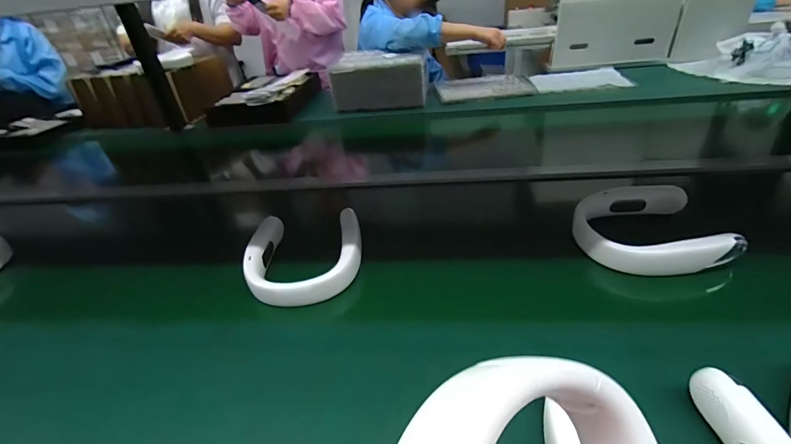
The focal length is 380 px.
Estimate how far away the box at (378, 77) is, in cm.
135.3
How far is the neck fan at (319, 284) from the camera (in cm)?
63.1
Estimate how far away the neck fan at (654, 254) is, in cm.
60.6
